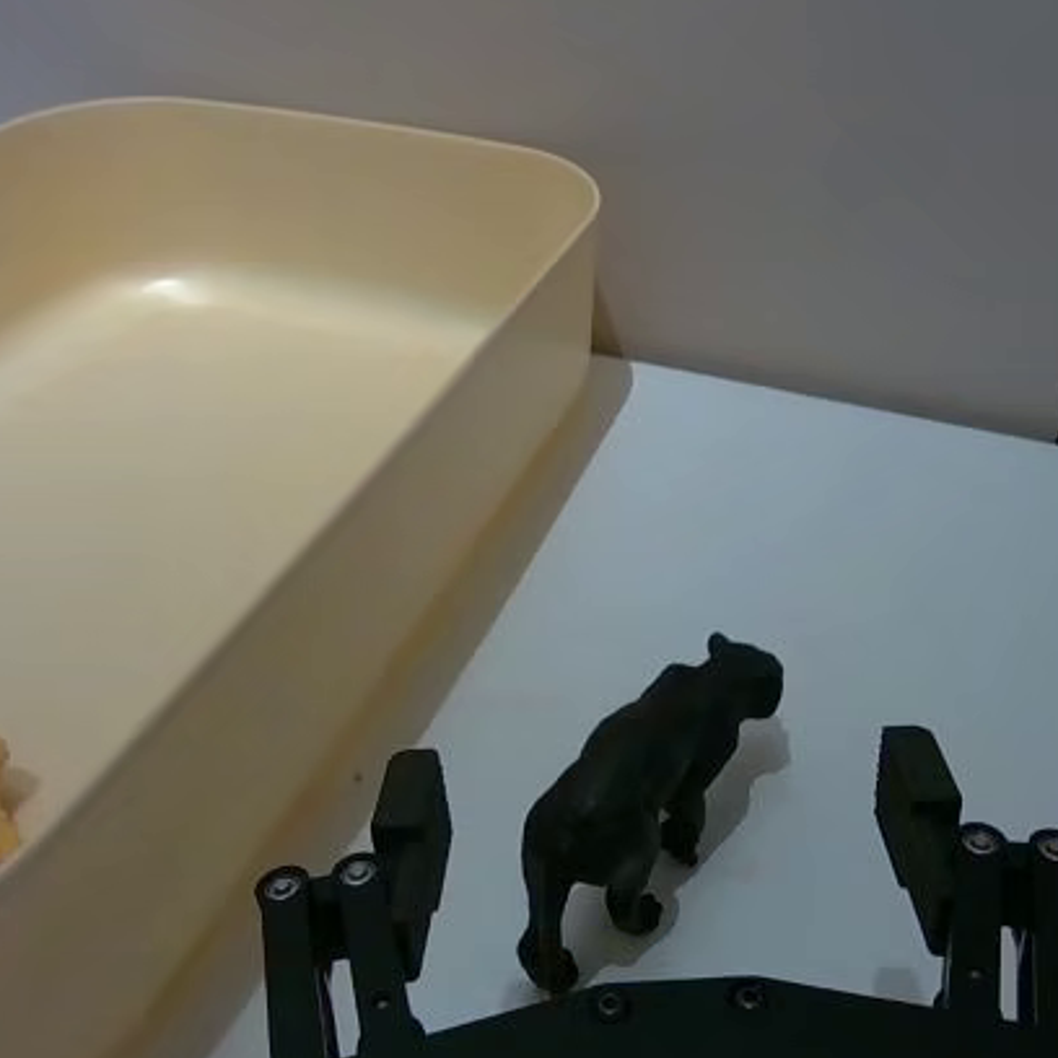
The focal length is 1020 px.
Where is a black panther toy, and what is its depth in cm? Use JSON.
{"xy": [644, 781], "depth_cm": 21.7}
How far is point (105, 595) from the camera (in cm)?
32.6
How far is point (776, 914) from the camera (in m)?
0.253
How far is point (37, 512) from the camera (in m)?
0.352
